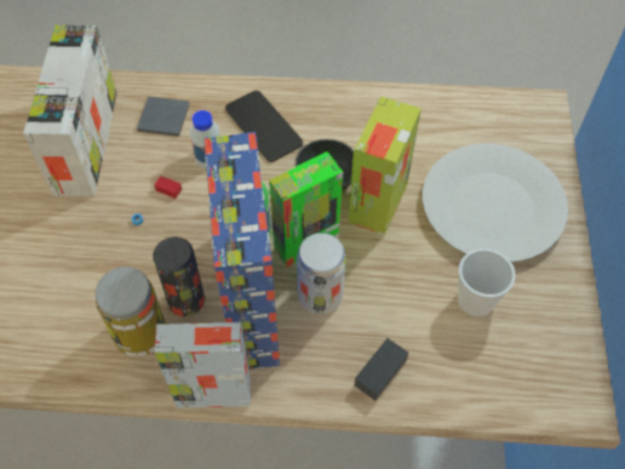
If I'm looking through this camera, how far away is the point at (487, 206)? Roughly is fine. 1.18 meters
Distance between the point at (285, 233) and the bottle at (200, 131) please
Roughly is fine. 0.23 meters
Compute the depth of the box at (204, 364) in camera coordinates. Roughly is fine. 0.90 meters
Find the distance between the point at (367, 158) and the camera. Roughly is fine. 1.03 meters
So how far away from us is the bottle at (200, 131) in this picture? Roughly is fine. 1.16 meters
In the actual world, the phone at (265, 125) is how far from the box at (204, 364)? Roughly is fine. 0.49 meters
